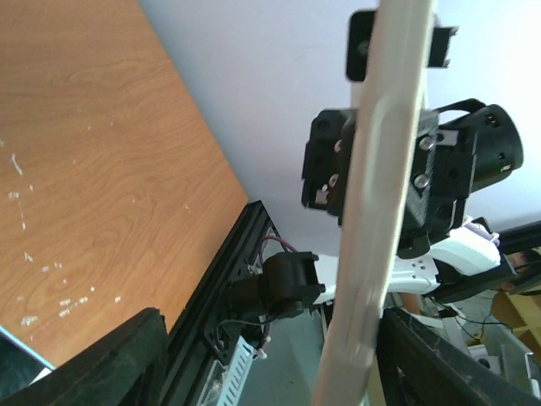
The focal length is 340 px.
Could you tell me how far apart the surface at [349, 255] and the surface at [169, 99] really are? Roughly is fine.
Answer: about 60 centimeters
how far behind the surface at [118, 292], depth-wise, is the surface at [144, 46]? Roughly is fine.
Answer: about 23 centimeters
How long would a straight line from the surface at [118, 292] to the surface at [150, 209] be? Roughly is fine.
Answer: about 13 centimeters
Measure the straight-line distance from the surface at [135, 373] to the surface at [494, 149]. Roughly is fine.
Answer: about 28 centimeters
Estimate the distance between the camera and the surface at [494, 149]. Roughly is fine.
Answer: about 26 centimeters
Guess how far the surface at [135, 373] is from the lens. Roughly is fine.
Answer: about 7 centimeters
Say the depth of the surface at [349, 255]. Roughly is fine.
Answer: about 8 centimeters
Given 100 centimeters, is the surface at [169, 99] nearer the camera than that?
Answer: yes
